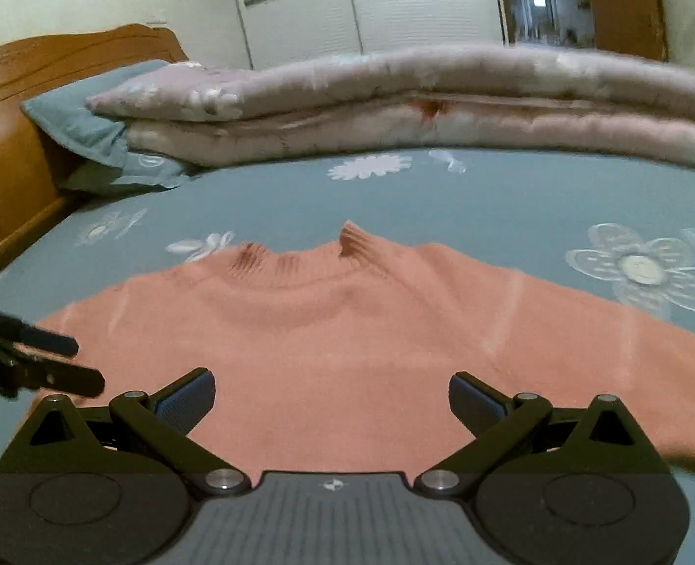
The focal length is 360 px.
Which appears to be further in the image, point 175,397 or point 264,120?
point 264,120

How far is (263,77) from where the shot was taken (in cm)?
63.4

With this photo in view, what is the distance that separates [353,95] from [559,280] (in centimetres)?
50.7

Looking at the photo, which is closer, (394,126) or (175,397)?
(175,397)

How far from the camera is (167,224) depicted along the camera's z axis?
0.551 metres

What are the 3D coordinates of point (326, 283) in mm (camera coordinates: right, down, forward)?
(-18, 1, 312)

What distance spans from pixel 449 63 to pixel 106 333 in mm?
642

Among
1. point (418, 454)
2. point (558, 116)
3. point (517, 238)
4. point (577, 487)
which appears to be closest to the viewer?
point (577, 487)

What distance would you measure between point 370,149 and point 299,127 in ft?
0.489

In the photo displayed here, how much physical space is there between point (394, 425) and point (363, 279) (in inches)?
5.37

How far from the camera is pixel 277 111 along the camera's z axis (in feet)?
2.192

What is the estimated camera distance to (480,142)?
0.577 m

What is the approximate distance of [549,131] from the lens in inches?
20.41

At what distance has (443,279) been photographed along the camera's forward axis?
0.284 m

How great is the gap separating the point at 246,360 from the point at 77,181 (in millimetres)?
911

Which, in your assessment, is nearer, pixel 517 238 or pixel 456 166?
pixel 517 238

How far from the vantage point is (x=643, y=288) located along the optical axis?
24.8 centimetres

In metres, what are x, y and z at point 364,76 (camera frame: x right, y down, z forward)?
(0.034, -0.369, 0.578)

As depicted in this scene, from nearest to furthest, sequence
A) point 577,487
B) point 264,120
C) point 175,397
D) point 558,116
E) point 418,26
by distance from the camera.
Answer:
point 577,487 < point 175,397 < point 558,116 < point 264,120 < point 418,26

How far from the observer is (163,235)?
1.711 feet

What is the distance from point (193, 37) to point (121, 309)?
73.67 inches

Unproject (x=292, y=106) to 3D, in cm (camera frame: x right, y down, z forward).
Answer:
(-10.6, -34.6, 65.2)

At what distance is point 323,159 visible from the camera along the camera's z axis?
0.643 meters
